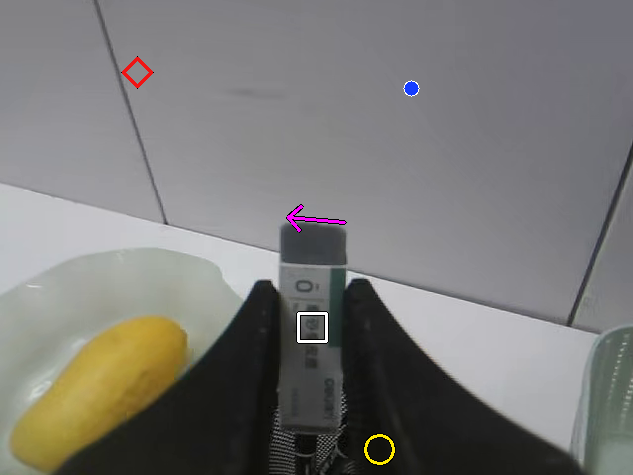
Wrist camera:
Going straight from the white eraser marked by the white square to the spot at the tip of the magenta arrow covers 34.0 centimetres.
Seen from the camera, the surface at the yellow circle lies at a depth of 7.4 centimetres.
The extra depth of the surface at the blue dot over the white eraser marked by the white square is 21.9 centimetres.
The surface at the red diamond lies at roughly 42.3 centimetres from the camera.
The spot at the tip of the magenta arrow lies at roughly 44.9 centimetres from the camera.
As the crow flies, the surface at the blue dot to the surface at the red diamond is 24.1 centimetres.
